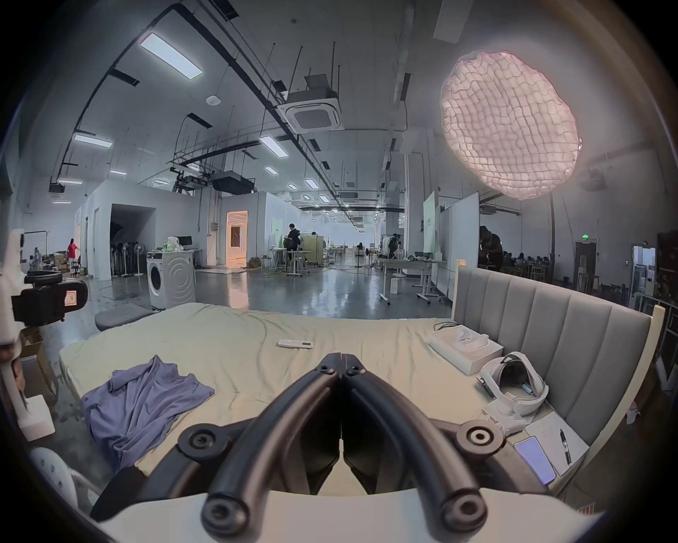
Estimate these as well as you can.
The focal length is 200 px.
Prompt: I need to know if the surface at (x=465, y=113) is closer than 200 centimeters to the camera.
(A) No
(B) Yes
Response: (B)

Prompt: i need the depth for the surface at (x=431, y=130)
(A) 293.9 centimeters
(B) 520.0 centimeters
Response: (B)

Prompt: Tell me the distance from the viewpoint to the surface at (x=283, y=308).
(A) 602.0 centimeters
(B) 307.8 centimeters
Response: (B)

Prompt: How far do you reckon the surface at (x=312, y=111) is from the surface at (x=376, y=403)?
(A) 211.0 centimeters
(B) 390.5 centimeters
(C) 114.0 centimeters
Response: (B)

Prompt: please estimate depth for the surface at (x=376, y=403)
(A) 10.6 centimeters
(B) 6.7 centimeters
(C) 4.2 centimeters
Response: (B)

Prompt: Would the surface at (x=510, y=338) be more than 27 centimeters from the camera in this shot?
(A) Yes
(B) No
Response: (A)

